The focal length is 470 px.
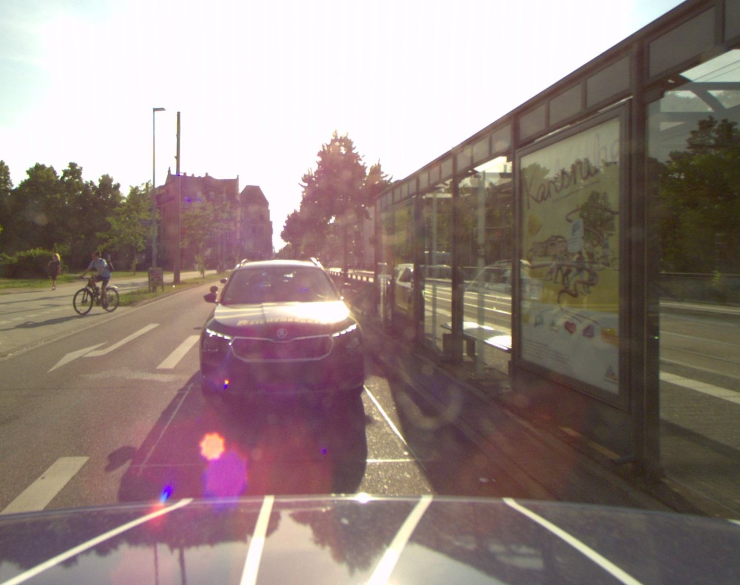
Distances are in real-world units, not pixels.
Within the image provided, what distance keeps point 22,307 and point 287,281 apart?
492 inches

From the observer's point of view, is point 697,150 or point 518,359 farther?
point 697,150

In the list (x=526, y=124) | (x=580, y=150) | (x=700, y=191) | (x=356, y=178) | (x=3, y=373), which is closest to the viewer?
(x=580, y=150)

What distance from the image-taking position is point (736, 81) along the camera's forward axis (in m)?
2.44

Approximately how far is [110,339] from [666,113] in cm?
975

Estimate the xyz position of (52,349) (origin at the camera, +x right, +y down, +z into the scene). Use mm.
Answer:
(-6264, 1154, 8152)

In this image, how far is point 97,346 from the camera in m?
8.48

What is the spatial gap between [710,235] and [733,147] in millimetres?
25517

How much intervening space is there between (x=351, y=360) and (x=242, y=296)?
3194mm

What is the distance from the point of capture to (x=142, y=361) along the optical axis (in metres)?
7.33

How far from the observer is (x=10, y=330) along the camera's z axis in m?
9.46

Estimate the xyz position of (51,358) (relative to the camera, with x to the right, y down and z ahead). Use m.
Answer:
(-5.64, 1.20, 7.33)

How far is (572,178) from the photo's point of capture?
3.60 m

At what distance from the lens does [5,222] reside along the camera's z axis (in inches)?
1603

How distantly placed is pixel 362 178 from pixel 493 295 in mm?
10432

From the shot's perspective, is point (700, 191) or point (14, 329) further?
point (700, 191)

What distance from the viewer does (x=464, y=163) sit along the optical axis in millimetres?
5311

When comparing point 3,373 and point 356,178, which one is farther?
point 356,178

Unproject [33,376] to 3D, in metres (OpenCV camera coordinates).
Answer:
(-5.05, 1.29, 6.17)

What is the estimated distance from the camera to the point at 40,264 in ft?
97.1

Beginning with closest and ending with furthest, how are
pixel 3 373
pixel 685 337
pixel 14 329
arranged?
1. pixel 3 373
2. pixel 14 329
3. pixel 685 337

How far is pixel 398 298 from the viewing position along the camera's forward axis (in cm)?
808

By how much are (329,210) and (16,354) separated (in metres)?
11.3
